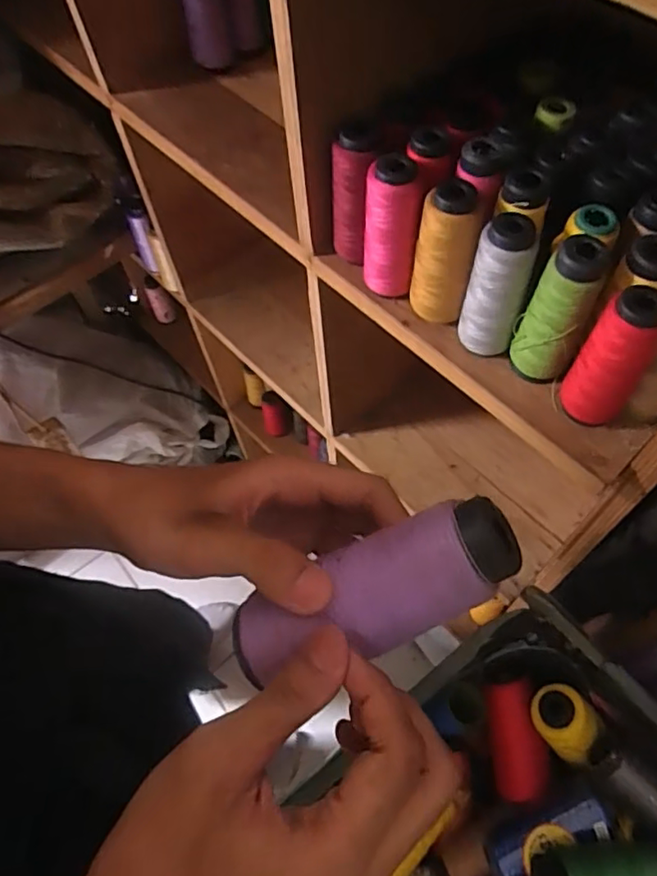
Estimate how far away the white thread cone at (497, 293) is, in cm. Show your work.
Edges: (516, 212), (479, 356)
Real size ≈ 10.9 cm
Size in the image = √((516 - 479)² + (356 - 212)²) = 149 px
Focal length ≈ 570 px
Distance = focal length · real size / size in the image = 570 · 10.9 / 149 = 41.7 cm
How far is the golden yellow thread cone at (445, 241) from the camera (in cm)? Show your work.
Edges: (460, 179), (430, 323)
Real size ≈ 11.3 cm
Size in the image = √((460 - 430)² + (323 - 179)²) = 147 px
Distance = focal length · real size / size in the image = 570 · 11.3 / 147 = 43.8 cm
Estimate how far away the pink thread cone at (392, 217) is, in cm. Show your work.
Edges: (396, 153), (390, 298)
Real size ≈ 11.5 cm
Size in the image = √((396 - 390)² + (298 - 153)²) = 145 px
Distance = focal length · real size / size in the image = 570 · 11.5 / 145 = 45.2 cm
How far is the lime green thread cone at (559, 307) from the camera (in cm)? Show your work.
Edges: (594, 238), (527, 380)
Real size ≈ 11.2 cm
Size in the image = √((594 - 527)² + (380 - 238)²) = 157 px
Distance = focal length · real size / size in the image = 570 · 11.2 / 157 = 40.7 cm
